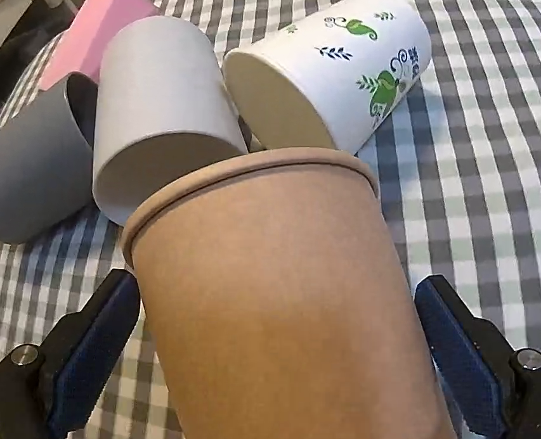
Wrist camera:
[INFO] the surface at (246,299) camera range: 9 centimeters
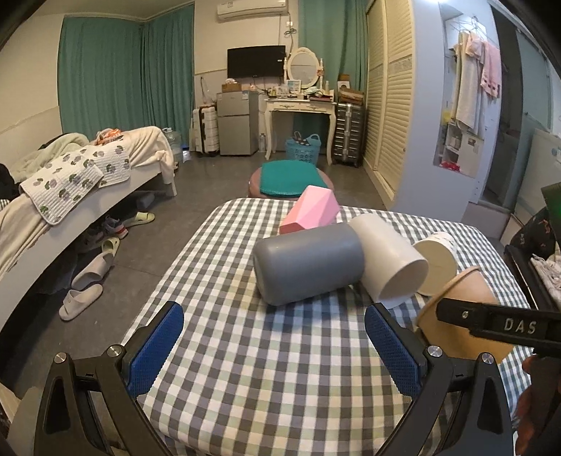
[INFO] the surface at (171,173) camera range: 149 centimeters
